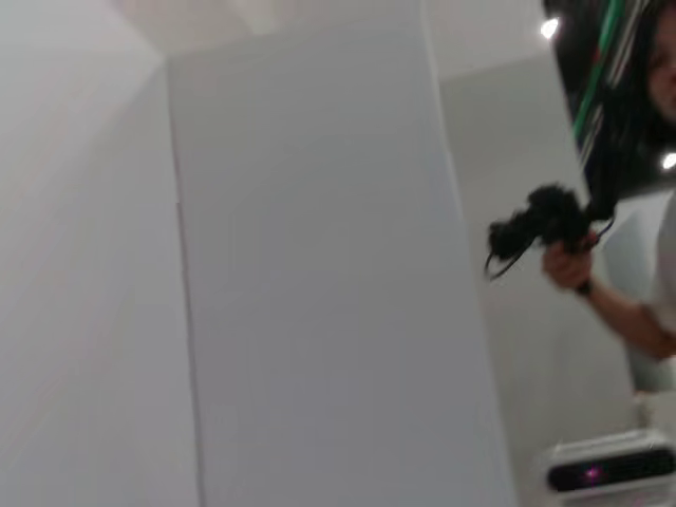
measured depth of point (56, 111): 27.2in.
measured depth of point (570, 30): 222.0in.
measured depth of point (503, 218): 75.4in.
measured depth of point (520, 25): 79.6in.
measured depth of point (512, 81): 78.3in.
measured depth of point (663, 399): 65.7in.
